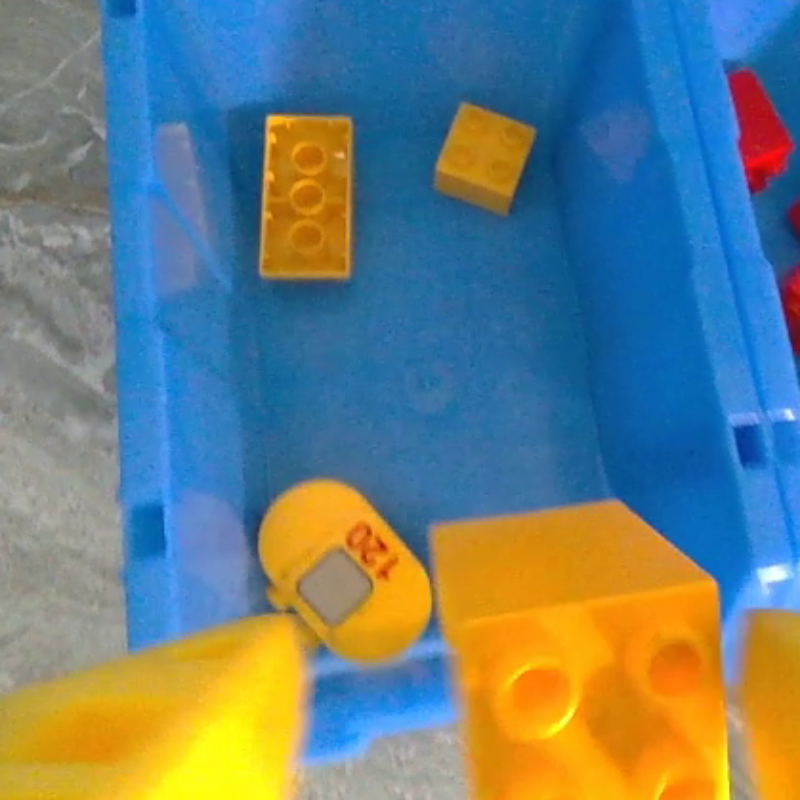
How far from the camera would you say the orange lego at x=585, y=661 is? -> 8.8 centimetres
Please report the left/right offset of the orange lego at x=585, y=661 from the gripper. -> 0.8 centimetres right
